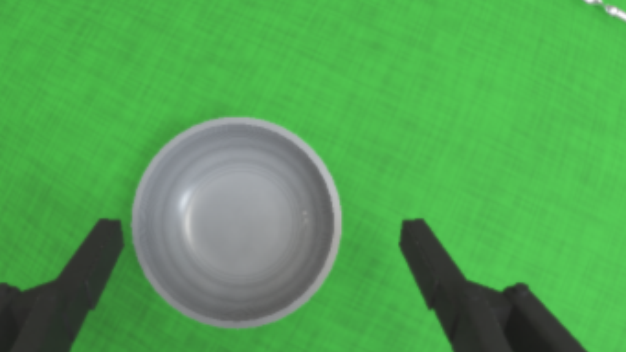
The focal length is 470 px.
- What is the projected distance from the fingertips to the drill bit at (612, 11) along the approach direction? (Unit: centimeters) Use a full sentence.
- The fingertips would draw level with the drill bit at (612, 11) after a forward move of 8cm.
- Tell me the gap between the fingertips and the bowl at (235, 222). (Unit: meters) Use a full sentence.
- From the end effector fingertips to the bowl at (235, 222) it is 0.06m.
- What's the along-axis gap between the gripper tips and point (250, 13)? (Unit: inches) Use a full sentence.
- Ignoring sideways offset, point (250, 13) is ahead of the fingertips along the tool axis by 4in.
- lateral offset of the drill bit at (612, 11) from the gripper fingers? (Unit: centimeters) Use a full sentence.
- The lateral shift required before the jaws line up with the drill bit at (612, 11) is 19cm to the right.
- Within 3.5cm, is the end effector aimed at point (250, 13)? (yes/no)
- no
